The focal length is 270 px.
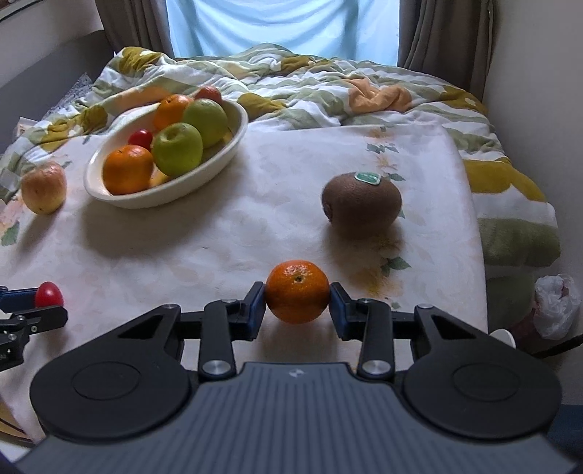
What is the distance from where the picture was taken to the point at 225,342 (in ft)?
0.228

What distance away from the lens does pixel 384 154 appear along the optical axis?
10.76 inches

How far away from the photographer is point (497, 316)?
1.315 feet

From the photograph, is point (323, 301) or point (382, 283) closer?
point (323, 301)

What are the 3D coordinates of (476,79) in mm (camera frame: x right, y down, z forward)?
(835, -663, 905)

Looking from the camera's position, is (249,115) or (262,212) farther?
(249,115)

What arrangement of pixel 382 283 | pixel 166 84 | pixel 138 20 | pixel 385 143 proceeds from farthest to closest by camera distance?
1. pixel 138 20
2. pixel 166 84
3. pixel 385 143
4. pixel 382 283

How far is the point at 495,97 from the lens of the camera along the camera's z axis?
80.9cm

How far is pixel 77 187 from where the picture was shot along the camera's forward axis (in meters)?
0.275

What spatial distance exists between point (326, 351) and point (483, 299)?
4.45 inches

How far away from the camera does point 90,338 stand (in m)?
0.151

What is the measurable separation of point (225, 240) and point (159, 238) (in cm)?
6.2

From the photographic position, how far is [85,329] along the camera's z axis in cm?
15.6

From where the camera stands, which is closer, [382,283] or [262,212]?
[382,283]

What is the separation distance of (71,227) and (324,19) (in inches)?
56.44

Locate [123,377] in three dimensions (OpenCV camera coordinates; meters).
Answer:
(-0.039, 0.035, 0.045)

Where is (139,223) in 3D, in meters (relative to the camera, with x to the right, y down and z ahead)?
(-0.145, -0.001, 0.226)

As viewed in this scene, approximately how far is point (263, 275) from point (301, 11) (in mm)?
1452

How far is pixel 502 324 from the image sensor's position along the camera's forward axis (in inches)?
16.15

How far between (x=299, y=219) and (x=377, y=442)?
0.626 ft

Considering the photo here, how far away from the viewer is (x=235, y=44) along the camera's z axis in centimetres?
129.0

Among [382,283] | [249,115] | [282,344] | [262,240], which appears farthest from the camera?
[249,115]

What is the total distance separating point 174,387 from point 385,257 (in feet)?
0.566
